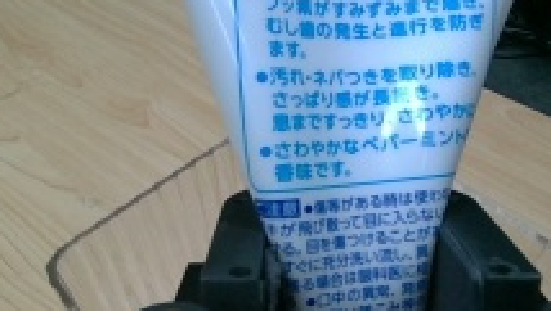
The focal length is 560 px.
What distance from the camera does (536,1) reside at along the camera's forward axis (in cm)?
185.3

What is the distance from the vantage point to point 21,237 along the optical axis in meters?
0.284

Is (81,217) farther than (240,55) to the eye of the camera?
Yes

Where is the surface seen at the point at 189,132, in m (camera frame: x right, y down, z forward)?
(-0.052, -0.014, 0.349)

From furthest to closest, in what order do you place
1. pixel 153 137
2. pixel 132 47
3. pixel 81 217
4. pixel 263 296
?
pixel 132 47 > pixel 153 137 > pixel 81 217 > pixel 263 296

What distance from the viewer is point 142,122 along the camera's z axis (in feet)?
1.166

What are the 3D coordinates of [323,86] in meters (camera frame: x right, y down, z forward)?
(0.007, -0.010, 0.079)

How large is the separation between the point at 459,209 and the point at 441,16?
0.099 feet

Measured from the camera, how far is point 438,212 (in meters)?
0.083

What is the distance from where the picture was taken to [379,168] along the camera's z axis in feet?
0.265

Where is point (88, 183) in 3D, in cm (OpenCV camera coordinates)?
(-10.2, 1.6, 31.3)

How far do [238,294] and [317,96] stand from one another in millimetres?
29

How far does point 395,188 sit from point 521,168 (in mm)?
270

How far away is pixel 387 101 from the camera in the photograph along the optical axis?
0.080 meters

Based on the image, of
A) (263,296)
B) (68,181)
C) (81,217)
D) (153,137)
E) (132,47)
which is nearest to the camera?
(263,296)

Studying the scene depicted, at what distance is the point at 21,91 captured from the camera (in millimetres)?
381

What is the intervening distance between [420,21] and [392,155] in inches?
0.75

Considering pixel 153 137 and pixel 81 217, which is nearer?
pixel 81 217

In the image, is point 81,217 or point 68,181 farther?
point 68,181

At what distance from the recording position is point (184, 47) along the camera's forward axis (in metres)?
0.423

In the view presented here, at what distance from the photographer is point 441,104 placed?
3.17 inches
